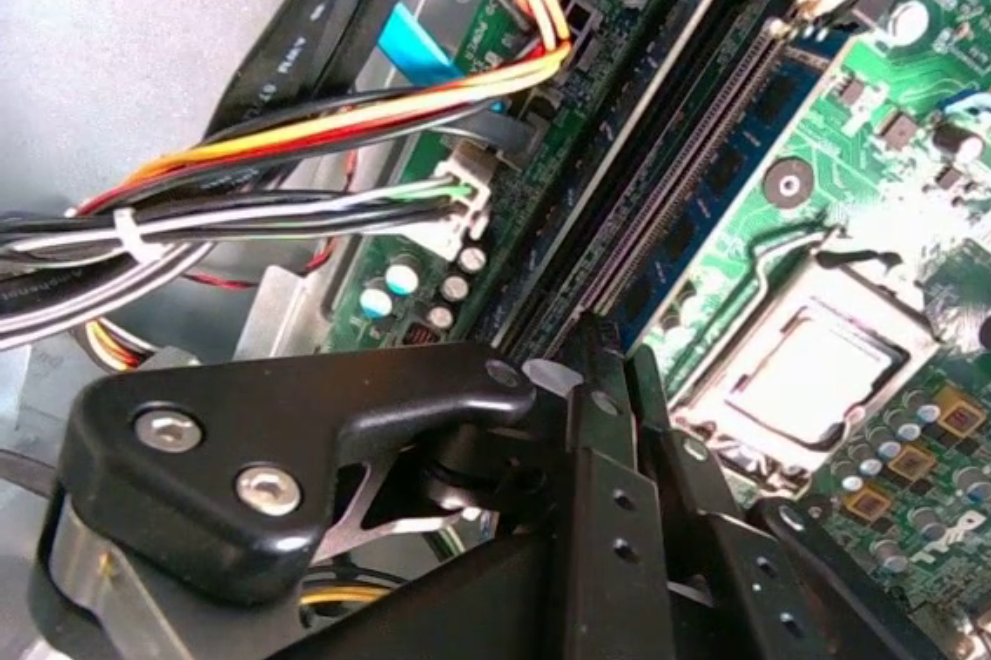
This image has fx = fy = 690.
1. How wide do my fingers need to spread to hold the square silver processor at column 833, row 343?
It's about 5.8 centimeters across.
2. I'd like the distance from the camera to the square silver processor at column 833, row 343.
That's 18.0 centimeters.
